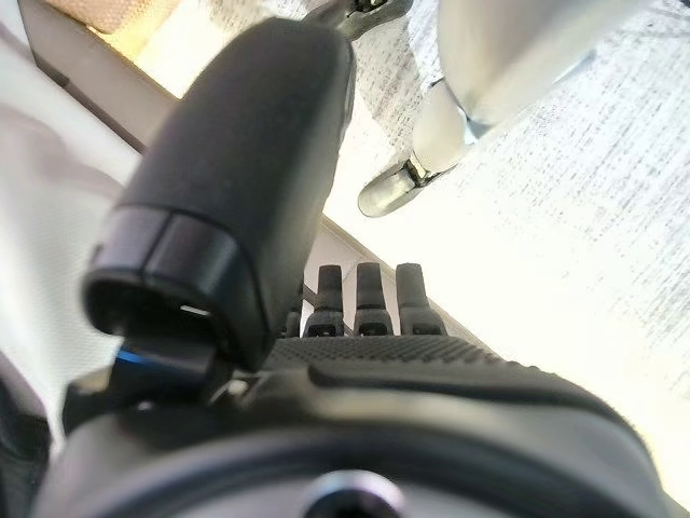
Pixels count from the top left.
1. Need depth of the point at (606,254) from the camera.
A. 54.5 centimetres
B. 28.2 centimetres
A.
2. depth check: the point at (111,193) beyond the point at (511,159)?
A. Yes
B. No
B.
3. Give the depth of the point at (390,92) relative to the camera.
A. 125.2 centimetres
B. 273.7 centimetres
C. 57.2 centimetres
C.
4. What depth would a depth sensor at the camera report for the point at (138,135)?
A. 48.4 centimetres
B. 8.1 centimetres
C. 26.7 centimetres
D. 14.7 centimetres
A.
